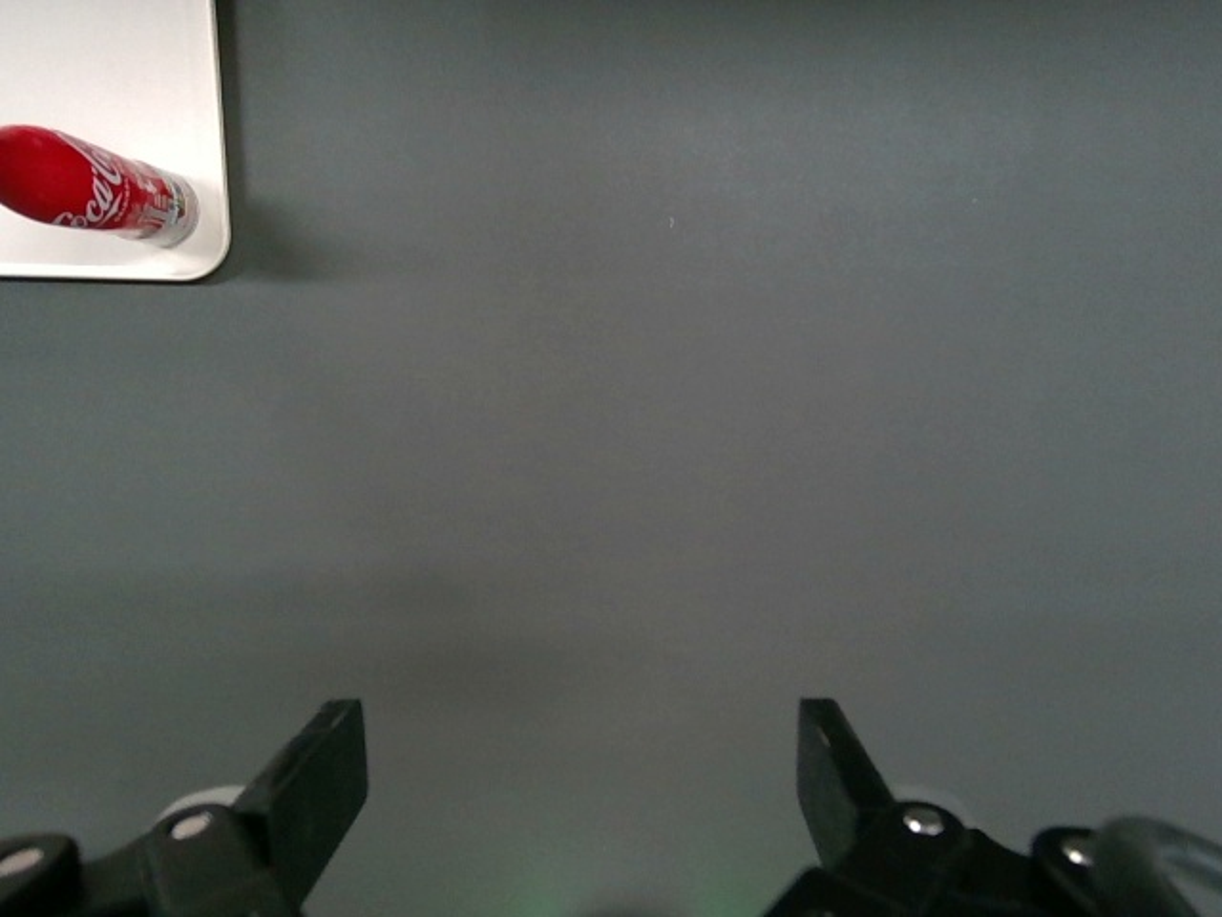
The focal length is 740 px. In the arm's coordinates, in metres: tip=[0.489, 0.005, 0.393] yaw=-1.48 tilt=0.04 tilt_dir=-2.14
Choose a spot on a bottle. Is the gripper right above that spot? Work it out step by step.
Bottle: at (62, 180)
Where the gripper would land: (590, 449)
Error right in the picture ~ -0.267 m
Error up in the picture ~ 0.166 m
Picture right, in the arm's axes = (cos(yaw), sin(yaw)) = (cos(-1.48), sin(-1.48)) = (0.091, -0.996)
Picture up, in the arm's axes = (-sin(yaw), cos(yaw)) = (0.996, 0.091)
Move = error right * picture right + error up * picture up = -0.267 * (0.091, -0.996) + 0.166 * (0.996, 0.091) = (0.141, 0.281) m
Target = tip + move = (0.489, 0.005) + (0.141, 0.281) = (0.630, 0.286) m
Distance to move = sqrt(0.141**2 + 0.281**2) = 0.314 m
Lined up (within 0.02 m)? 0.314 >= 0.02, so no
